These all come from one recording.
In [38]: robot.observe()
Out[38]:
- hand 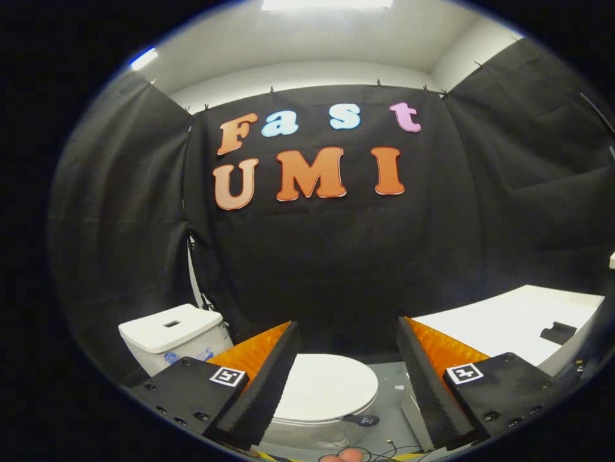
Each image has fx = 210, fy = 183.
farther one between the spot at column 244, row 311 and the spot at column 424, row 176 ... the spot at column 244, row 311
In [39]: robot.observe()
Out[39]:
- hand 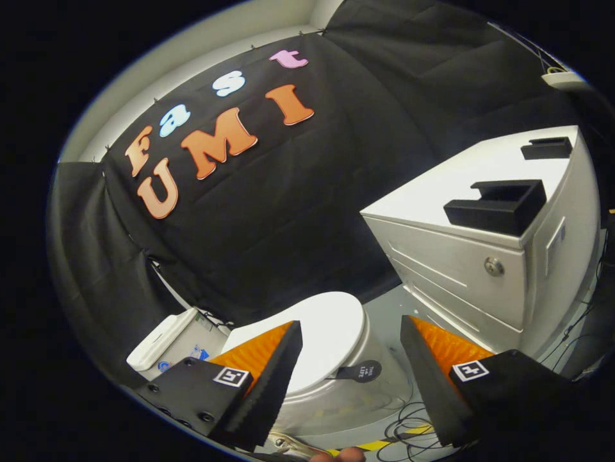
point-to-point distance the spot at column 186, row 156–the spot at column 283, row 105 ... 64.8 cm
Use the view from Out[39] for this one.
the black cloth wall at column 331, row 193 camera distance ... 110.7 cm
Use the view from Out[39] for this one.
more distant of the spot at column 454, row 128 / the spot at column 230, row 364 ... the spot at column 454, row 128
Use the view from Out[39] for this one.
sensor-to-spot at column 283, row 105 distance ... 97.7 cm
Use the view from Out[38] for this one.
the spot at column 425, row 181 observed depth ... 110.8 cm
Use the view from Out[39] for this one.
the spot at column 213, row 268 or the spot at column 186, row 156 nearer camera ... the spot at column 186, row 156
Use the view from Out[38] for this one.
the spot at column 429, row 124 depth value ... 111.0 cm
